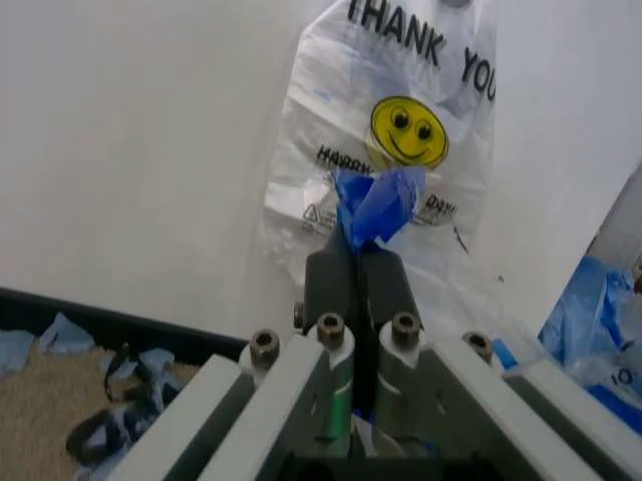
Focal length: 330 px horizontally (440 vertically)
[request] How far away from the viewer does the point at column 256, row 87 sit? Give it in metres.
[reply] 0.408 metres
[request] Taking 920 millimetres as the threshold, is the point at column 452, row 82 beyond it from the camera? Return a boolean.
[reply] False
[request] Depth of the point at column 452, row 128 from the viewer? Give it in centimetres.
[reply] 43.7 centimetres
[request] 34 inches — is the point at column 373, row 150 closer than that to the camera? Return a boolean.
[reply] True
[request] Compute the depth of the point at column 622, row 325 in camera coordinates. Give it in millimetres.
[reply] 844 millimetres
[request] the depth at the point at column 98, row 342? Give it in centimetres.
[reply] 46.3 centimetres
